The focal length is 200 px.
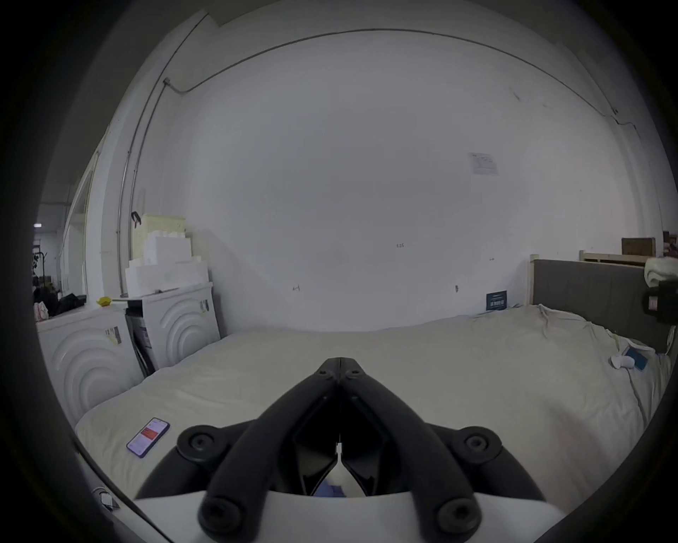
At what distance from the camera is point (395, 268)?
112.8 cm

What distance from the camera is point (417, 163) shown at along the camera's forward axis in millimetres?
1056

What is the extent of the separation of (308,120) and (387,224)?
0.915 meters

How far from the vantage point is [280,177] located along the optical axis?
3.880ft

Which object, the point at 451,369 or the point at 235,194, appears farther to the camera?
the point at 235,194

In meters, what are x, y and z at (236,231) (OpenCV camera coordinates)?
(-0.720, -0.281, 1.260)

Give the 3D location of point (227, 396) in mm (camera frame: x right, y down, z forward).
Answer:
(-367, 408, 506)

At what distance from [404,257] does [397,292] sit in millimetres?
207

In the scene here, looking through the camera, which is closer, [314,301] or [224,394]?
[224,394]

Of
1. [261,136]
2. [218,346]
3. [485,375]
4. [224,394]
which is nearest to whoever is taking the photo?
[485,375]

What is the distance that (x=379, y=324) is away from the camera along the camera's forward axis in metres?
1.160

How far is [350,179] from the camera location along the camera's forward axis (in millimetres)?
1124

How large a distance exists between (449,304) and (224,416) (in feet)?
4.032

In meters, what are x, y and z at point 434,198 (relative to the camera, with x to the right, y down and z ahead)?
(0.567, -0.440, 1.063)

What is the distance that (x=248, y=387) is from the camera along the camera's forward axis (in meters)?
0.572

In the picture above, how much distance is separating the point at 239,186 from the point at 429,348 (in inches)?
59.53

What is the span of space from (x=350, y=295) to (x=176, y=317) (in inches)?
40.18

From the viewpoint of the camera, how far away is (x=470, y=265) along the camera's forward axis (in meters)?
1.060

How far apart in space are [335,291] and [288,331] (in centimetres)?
38.5

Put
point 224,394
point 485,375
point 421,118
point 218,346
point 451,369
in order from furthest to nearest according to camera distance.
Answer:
1. point 421,118
2. point 218,346
3. point 451,369
4. point 224,394
5. point 485,375

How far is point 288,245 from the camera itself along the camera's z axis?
1.210 meters

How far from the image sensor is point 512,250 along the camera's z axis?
3.285 feet

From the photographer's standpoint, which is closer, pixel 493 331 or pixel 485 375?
pixel 485 375
